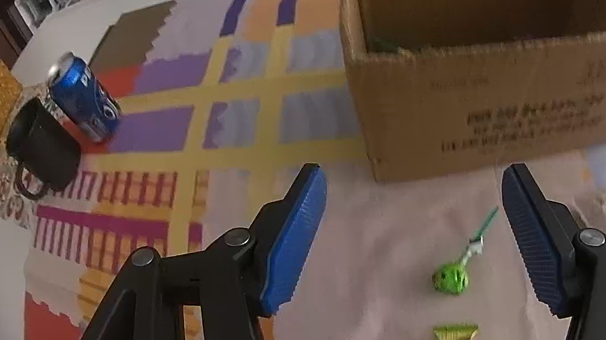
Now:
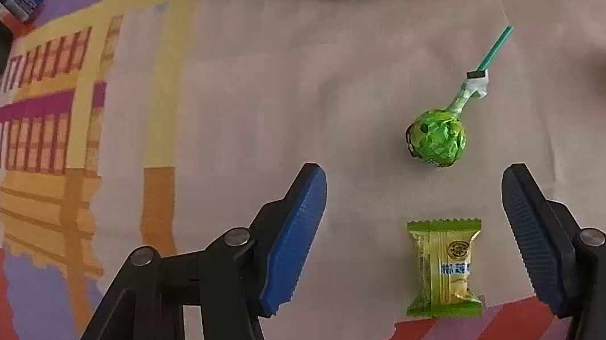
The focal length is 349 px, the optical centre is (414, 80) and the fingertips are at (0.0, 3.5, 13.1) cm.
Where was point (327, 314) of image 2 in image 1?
out of view
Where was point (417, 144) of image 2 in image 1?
[439, 283]
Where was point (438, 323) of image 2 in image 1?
out of view
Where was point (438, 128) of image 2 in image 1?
[451, 274]
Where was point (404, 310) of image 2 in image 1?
out of view
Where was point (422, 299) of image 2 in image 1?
out of view
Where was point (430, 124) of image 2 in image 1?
[446, 272]
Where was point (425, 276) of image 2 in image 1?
out of view
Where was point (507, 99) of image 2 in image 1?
[496, 254]
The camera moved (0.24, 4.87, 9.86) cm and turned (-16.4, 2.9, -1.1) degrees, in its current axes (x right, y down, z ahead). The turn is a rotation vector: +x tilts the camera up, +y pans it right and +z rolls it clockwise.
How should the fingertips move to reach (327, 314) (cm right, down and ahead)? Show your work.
In image 1: out of view, so can't triangulate
Depth ≈ 12.4 cm
Right of the camera ≈ -3.8 cm
Down from the camera ≈ 10.2 cm
From the fingertips = (right, down, depth) − fingertips = (-3.8, 10.2, 12.4) − (0.0, 3.5, 13.1) = (-3.8, 6.7, -0.7) cm
Is that point where the fingertips would close? no
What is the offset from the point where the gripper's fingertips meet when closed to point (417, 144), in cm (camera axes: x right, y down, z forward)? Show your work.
In image 1: (439, 283)
Lens distortion: too large to triangulate
Depth ≈ 13.8 cm
Right of the camera = (x − centre x) × depth ÷ focal length = (417 − 414) × 13.8 ÷ 349 = 0.1 cm
Down from the camera = (y − centre y) × depth ÷ focal length = (144 − 80) × 13.8 ÷ 349 = 2.5 cm
From the fingertips = (right, down, depth) − fingertips = (0.1, 2.5, 13.8) − (0.0, 3.5, 13.1) = (0.1, -1.0, 0.7) cm
Is that point where the fingertips would close? maybe
